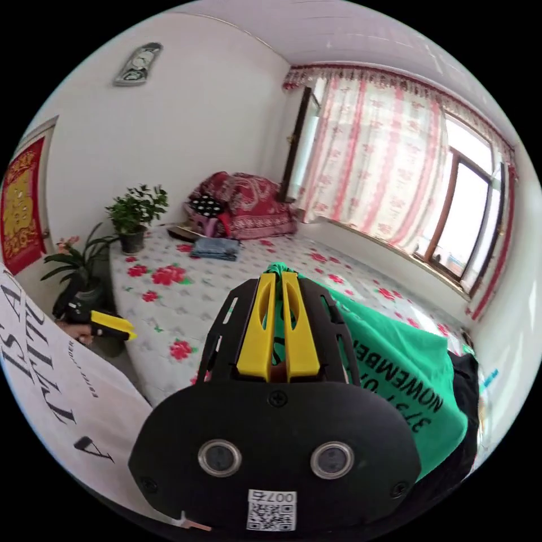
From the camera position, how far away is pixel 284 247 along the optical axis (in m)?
1.843

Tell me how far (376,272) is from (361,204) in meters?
0.924

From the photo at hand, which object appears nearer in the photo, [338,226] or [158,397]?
[158,397]

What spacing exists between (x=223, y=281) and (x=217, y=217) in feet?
2.553

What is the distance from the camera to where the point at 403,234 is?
1495 mm

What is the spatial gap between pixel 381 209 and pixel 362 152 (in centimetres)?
74.5

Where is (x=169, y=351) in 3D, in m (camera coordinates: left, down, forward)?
(0.411, 0.306, 0.519)

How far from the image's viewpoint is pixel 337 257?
1.971 metres

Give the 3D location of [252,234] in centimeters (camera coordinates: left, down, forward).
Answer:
(21.8, -48.2, 179.8)

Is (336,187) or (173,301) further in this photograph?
(336,187)

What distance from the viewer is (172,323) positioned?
0.633 meters

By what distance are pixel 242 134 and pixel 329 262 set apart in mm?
2036

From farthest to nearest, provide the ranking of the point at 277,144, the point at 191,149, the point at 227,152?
the point at 277,144
the point at 227,152
the point at 191,149

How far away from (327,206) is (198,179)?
168.4 cm

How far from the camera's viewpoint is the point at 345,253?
2.106 meters

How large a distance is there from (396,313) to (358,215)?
1262 millimetres

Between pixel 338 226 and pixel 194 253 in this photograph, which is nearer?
pixel 194 253

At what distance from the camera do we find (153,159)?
105.4 cm

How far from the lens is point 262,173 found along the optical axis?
217.9 cm

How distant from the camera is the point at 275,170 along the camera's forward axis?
2270mm

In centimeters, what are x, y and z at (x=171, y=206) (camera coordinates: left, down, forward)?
(112.3, -77.5, 147.2)

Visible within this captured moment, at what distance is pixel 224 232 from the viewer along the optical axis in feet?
4.914

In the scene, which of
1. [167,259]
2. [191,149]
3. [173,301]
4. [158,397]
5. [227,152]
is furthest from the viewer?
[227,152]
